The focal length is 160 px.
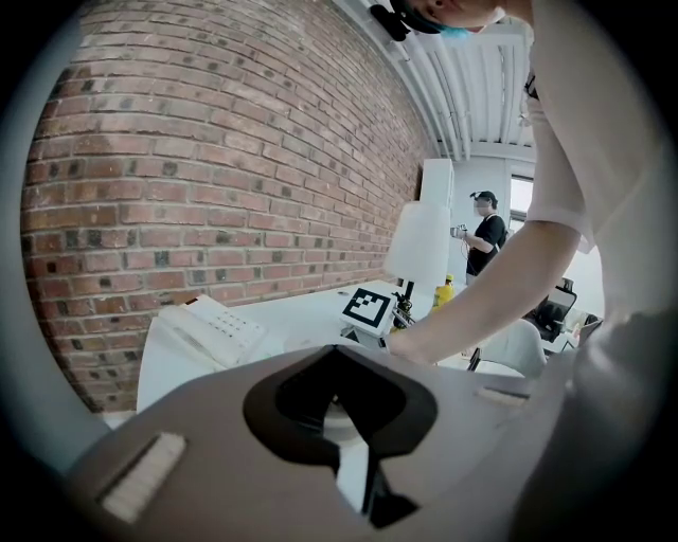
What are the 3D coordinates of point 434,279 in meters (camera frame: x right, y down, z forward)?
(0.216, 0.026, 0.314)

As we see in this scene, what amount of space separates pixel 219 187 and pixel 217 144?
0.428 ft

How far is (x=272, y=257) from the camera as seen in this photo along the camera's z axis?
56.2 cm

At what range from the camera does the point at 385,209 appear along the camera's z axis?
1071 mm

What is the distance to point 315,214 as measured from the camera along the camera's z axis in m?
0.652

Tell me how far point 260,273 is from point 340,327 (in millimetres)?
336

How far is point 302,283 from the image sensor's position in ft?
2.282

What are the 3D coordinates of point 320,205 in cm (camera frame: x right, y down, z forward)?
(-6.4, -26.9, 66.1)

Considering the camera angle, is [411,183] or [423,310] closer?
[423,310]

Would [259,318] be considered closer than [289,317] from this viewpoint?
Yes

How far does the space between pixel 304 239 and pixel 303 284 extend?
0.649 ft

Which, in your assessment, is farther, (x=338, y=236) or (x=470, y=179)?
(x=470, y=179)

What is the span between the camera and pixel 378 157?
0.870 m

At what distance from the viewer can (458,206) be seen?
2.100 metres

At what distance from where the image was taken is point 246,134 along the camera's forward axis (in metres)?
0.367

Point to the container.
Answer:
(339, 432)

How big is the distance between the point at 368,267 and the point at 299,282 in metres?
0.560

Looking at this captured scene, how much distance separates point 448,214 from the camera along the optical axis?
0.313 metres
